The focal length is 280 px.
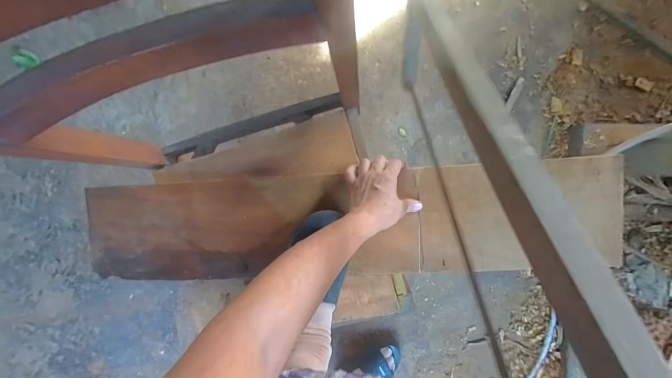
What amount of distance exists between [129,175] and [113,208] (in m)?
0.793

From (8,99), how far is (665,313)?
147.2cm

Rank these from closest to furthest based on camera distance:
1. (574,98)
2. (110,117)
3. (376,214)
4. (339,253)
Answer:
1. (339,253)
2. (376,214)
3. (574,98)
4. (110,117)

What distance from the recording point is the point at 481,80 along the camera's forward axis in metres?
0.883

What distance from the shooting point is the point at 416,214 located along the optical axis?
0.463m

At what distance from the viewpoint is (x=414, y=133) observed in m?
0.904

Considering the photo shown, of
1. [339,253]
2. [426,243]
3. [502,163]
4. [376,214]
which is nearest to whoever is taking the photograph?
[502,163]

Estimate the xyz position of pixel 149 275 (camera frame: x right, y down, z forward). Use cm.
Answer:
(-33.5, 15.6, 50.9)

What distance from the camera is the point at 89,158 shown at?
0.395 meters

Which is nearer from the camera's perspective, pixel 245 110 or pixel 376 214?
pixel 376 214

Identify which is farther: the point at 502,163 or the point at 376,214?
the point at 376,214

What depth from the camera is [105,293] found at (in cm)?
104.1

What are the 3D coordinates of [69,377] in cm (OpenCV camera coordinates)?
(-106.6, 75.5, 113.3)

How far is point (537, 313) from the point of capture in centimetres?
88.6

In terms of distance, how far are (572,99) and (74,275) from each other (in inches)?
72.28

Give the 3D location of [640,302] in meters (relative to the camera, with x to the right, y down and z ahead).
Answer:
(0.921, 0.343, 0.855)

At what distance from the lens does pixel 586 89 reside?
0.845m

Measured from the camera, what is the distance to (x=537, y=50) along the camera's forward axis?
0.862 m

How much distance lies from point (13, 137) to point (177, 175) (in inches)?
8.04

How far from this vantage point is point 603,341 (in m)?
0.137

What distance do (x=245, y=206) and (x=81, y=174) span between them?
99.1 cm

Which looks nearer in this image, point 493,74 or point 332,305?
point 332,305

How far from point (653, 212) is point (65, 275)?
196.8cm
